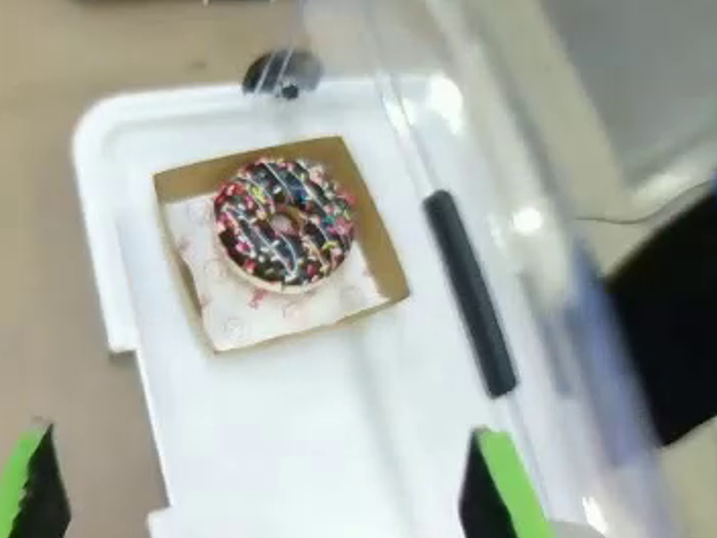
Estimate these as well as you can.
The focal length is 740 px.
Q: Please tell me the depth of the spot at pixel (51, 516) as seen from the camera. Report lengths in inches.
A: Around 4.9 in
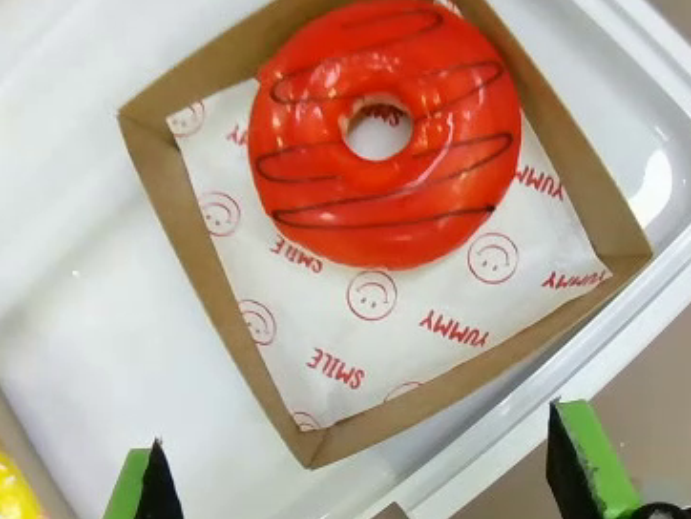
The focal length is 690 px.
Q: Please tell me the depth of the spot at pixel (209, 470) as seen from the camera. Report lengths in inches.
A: Around 9.7 in
